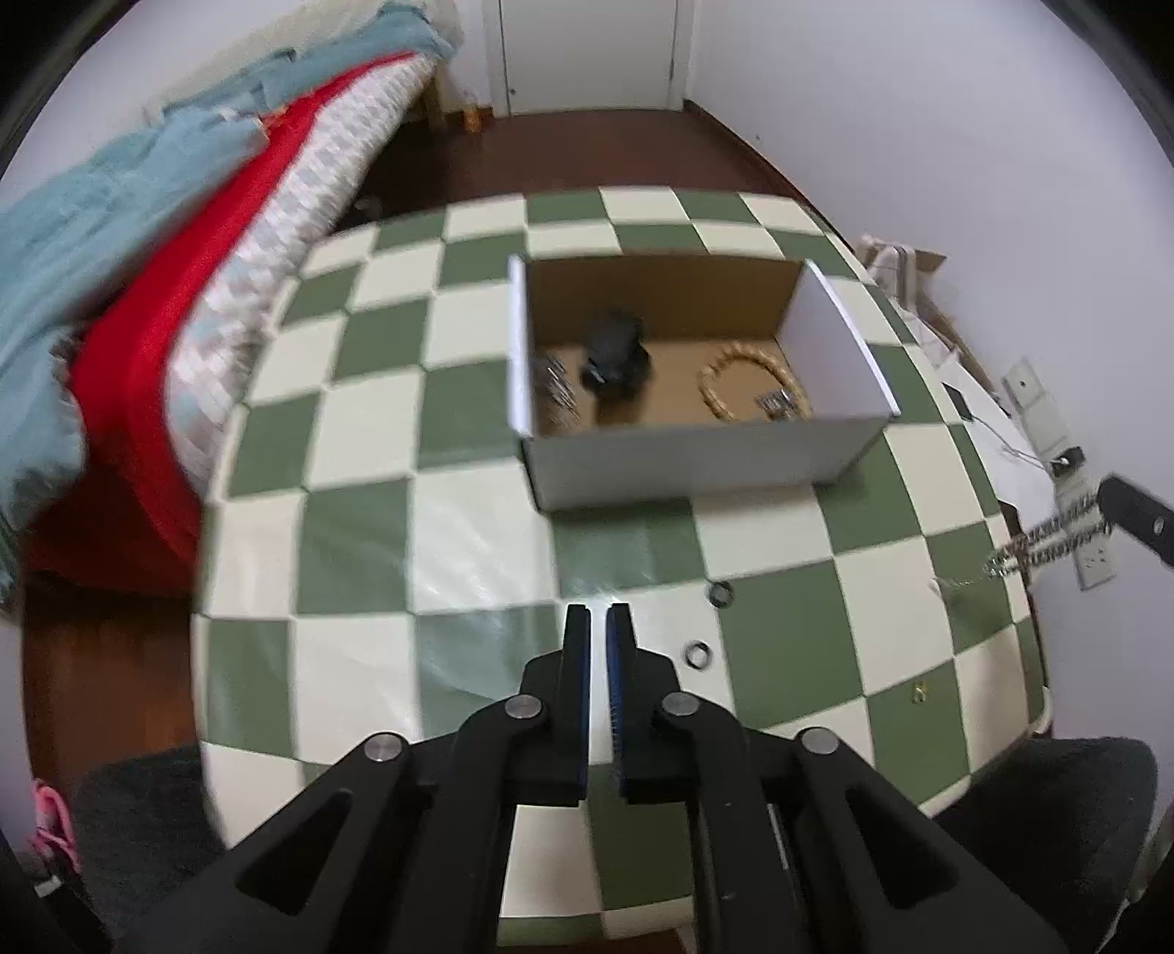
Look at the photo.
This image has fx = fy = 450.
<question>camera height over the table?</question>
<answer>It's 215 millimetres up.</answer>
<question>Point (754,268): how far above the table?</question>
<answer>It's 61 millimetres up.</answer>
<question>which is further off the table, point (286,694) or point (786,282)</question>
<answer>Point (786,282) is higher.</answer>
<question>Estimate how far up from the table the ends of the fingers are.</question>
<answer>I'd estimate 82 millimetres.</answer>
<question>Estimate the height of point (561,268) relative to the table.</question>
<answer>It's 62 millimetres up.</answer>
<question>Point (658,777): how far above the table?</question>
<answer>Its height is 145 millimetres.</answer>
